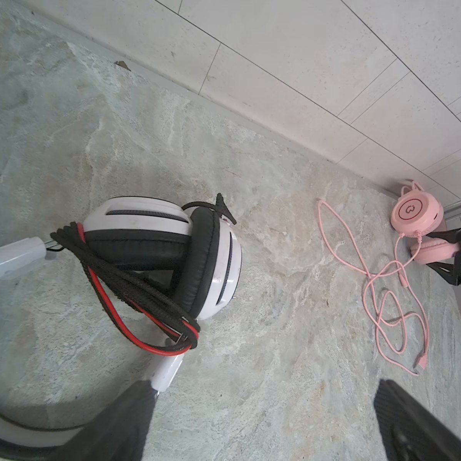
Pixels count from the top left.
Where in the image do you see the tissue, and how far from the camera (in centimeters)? I can't answer that: there isn't a tissue in the photo.
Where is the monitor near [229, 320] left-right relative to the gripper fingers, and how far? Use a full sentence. The camera can't see the monitor from here.
How far in front of the tool tip does the white headphones near [223, 256] sit along the gripper's pointing direction, ignoring sideways offset? Use a full sentence. For the fingertips to be even with the white headphones near [223, 256], the arm must advance 13.5 centimetres.
